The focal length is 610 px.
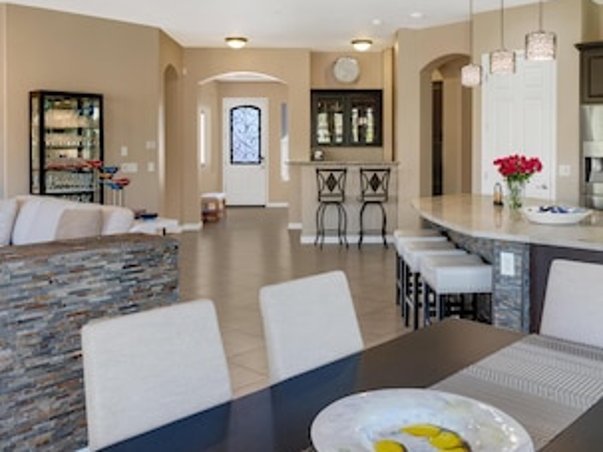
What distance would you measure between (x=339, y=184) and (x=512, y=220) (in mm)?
4706

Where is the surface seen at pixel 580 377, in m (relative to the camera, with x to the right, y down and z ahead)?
(0.77, 0.41, 1.68)

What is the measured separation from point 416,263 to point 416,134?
4123mm

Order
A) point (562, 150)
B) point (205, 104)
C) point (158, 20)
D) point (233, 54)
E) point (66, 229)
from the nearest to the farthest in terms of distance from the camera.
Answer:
point (66, 229)
point (562, 150)
point (158, 20)
point (233, 54)
point (205, 104)

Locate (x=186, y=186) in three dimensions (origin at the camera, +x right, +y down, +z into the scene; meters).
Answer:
(-1.83, -0.68, 9.93)

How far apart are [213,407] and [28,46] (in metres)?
6.46

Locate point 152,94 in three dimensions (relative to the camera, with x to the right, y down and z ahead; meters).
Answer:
(-1.94, -1.75, 7.99)

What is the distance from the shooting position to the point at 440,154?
10.0 meters

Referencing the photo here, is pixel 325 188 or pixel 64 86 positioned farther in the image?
pixel 325 188

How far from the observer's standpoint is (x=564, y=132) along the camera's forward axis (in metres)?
6.25

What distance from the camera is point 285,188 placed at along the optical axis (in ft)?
42.0

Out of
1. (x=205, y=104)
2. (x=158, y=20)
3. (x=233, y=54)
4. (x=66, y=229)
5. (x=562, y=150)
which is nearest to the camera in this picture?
(x=66, y=229)

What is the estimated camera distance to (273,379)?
1.88 meters

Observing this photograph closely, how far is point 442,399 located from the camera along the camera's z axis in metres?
1.45

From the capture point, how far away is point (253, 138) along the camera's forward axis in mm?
13027

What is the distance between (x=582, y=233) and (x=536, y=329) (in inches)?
24.0

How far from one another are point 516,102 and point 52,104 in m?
5.27

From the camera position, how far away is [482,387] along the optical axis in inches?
63.7

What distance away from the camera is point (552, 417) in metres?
1.45

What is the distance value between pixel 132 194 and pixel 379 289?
12.4ft

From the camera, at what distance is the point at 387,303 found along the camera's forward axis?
5326mm

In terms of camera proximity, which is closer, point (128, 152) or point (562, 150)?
point (562, 150)
